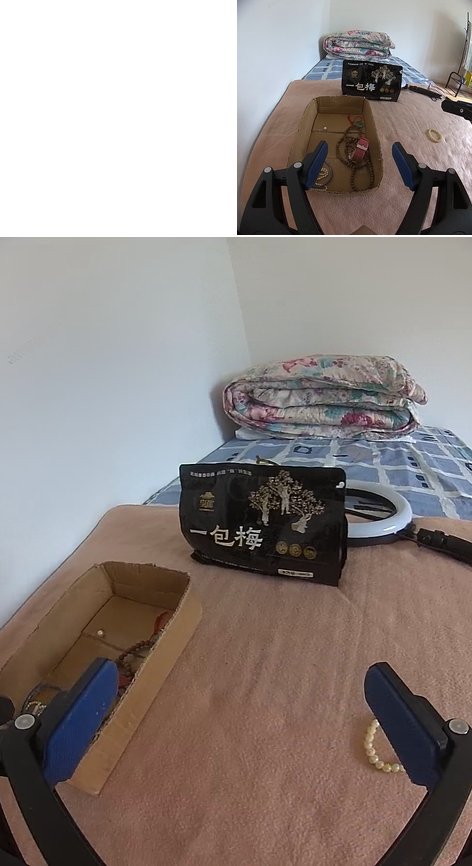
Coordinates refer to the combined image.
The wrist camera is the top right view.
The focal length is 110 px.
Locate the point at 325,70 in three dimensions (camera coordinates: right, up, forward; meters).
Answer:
(-0.214, 0.342, 0.751)

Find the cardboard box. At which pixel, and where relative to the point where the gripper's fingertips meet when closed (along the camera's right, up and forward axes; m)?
(373, 124), offset (0.039, 0.013, 0.128)

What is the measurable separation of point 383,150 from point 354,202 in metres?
0.15

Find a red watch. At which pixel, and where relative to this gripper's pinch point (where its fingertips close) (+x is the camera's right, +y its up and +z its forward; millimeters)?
(360,149), offset (6, -29, 73)

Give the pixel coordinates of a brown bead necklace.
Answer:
[347,142]

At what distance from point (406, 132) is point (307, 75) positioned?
2.245ft

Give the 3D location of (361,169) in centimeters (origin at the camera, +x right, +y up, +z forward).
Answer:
(1.4, -11.4, 22.9)

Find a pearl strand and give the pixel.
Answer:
(322,174)

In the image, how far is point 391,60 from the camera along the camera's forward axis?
3.764 ft

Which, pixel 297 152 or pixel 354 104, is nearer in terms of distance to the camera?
pixel 297 152

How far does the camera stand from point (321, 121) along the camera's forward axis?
0.33 meters

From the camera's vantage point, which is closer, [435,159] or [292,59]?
[435,159]

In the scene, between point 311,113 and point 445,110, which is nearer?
point 445,110

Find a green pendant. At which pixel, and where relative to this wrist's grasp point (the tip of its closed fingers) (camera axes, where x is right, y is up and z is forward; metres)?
[358, 124], offset (0.009, 0.011, 0.193)

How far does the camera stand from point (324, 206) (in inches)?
6.50

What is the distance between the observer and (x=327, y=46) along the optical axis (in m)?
0.91

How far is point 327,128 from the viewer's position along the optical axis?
1.028 feet

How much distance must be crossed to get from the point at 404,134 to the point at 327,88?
388 mm

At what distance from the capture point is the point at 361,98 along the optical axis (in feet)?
1.10

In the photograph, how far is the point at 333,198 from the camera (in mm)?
180

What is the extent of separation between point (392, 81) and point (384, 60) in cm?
85.7

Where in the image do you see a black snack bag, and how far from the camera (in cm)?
[372, 82], 41.3 cm

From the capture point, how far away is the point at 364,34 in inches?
34.08
